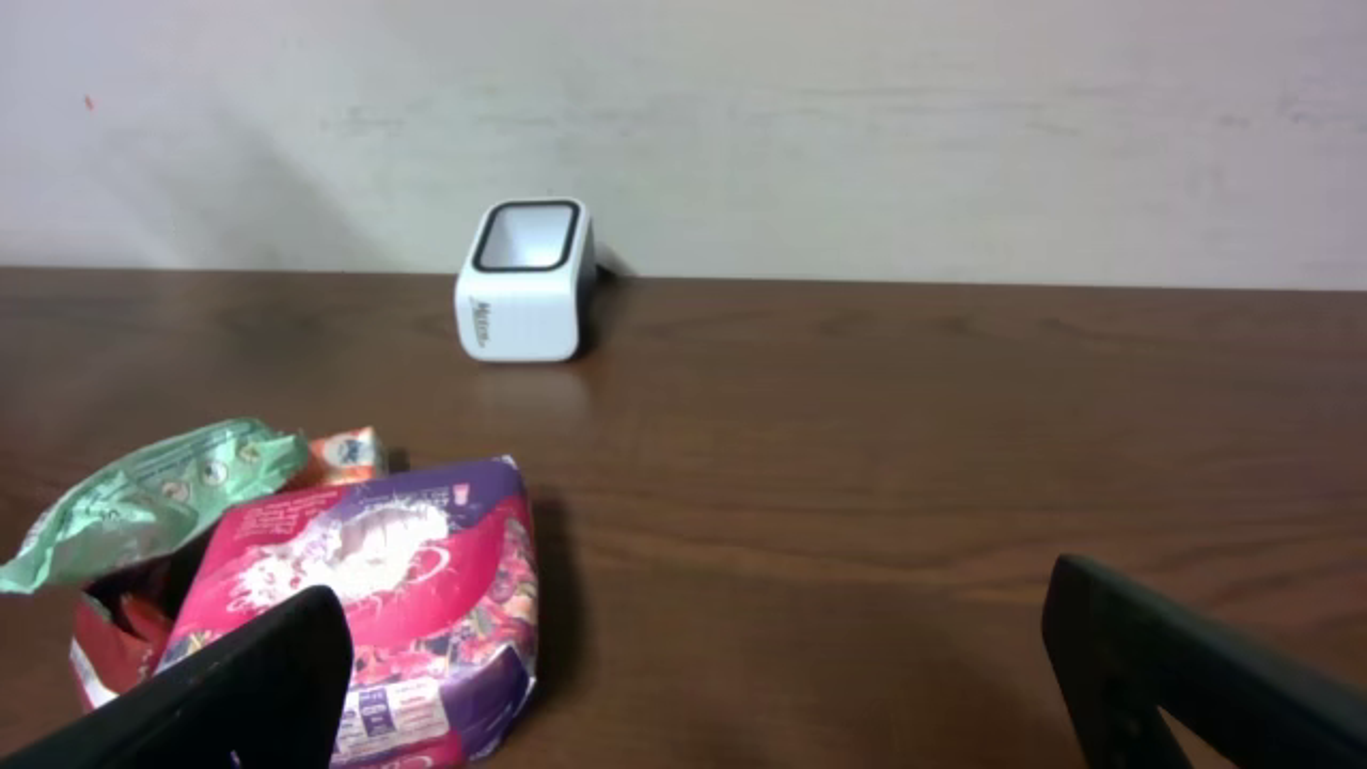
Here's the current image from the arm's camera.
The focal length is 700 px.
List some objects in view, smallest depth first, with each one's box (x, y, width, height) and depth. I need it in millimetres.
pink plastic package: [160, 459, 376, 308], 250 mm
red snack packet: [70, 427, 314, 284], 272 mm
green plastic wrapper: [0, 419, 310, 175], 284 mm
orange snack packet: [284, 427, 103, 64], 361 mm
white plastic box: [453, 199, 143, 162], 471 mm

